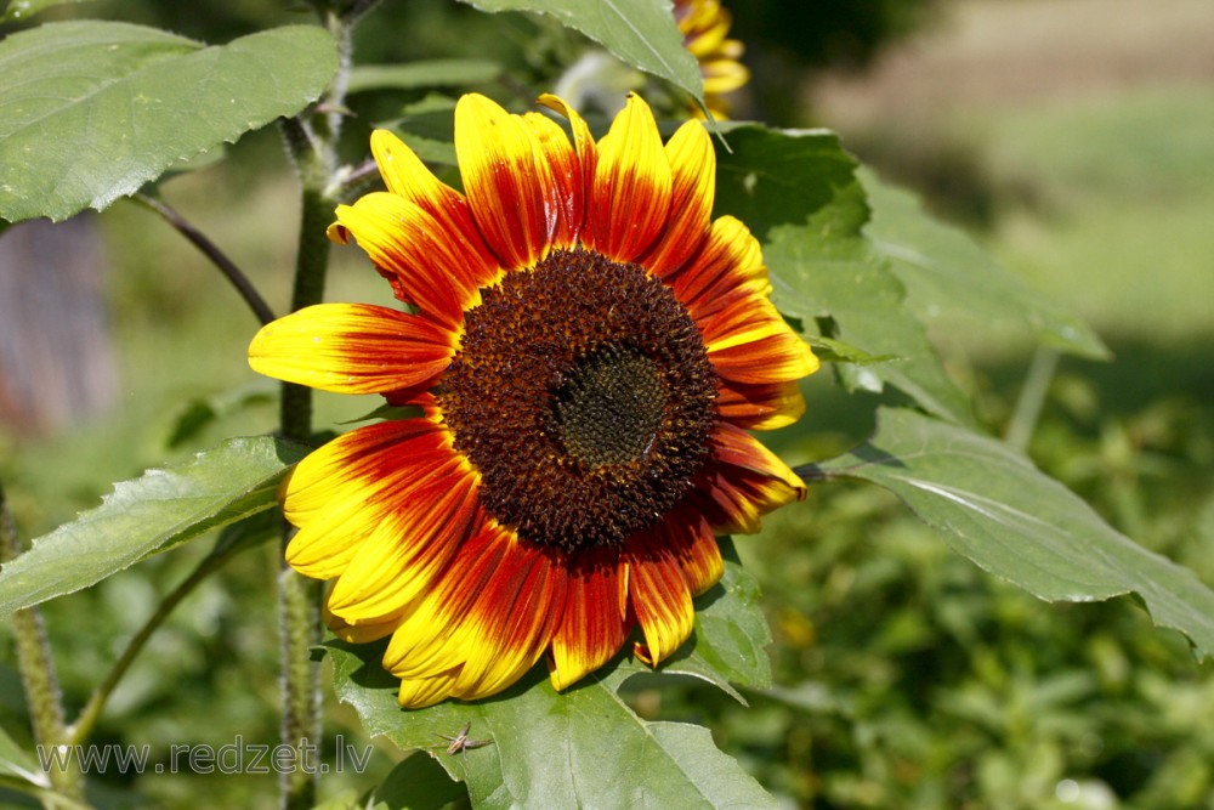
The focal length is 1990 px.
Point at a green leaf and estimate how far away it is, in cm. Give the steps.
Position in the image: (829, 256)
Edges: (739, 128), (960, 422)
Span in pixels = √((960 − 739)² + (422 − 128)²) = 368 px
True span ≈ 9.1 cm
Distance from the camera = focal length × true span ÷ span in pixels = 1990 × 9.1 ÷ 368 = 49.2 cm
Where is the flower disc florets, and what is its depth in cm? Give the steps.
Position in the image: (579, 400)
Edges: (574, 251), (586, 545)
Span in pixels = √((586 − 574)² + (545 − 251)²) = 294 px
True span ≈ 6.2 cm
Distance from the camera = focal length × true span ÷ span in pixels = 1990 × 6.2 ÷ 294 = 42.0 cm
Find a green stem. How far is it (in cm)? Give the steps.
Position in the image: (141, 641)
Edges: (71, 741), (231, 547)
Span in pixels = √((231 − 71)² + (741 − 547)²) = 251 px
True span ≈ 6.4 cm
Distance from the camera = focal length × true span ÷ span in pixels = 1990 × 6.4 ÷ 251 = 50.7 cm
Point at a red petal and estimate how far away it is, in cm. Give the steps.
Position in the image: (353, 347)
Edges: (249, 347), (453, 350)
Span in pixels = √((453 − 249)² + (350 − 347)²) = 204 px
True span ≈ 4.2 cm
Distance from the camera = focal length × true span ÷ span in pixels = 1990 × 4.2 ÷ 204 = 41.0 cm
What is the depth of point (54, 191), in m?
0.40
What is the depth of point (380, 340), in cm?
40.9
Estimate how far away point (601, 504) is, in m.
0.42
